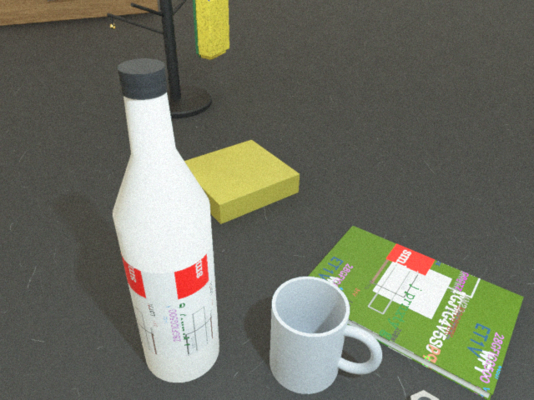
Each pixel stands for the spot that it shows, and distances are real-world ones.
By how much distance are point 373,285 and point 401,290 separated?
0.033 metres

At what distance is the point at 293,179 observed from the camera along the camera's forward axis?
68.2 cm

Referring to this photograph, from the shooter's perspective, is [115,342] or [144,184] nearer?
[144,184]

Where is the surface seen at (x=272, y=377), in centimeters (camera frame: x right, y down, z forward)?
(0.5, 17.7, 44.4)

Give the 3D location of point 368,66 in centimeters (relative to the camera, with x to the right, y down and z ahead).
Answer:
(26.8, -35.4, 118.6)

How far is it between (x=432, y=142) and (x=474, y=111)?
0.199 meters

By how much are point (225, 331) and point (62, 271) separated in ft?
0.741

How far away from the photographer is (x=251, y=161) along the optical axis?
2.332 ft

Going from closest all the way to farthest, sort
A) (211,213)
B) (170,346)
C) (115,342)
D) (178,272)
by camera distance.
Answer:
(178,272) < (170,346) < (115,342) < (211,213)

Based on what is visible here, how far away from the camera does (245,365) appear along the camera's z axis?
1.491 feet

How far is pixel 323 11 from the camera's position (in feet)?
5.452

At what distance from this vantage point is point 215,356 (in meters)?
0.455

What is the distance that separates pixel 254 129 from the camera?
0.877 meters

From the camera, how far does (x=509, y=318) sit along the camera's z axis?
19.52 inches

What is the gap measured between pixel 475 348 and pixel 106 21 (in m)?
1.476

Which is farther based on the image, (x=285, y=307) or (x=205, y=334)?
(x=285, y=307)

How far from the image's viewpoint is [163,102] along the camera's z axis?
0.986 ft

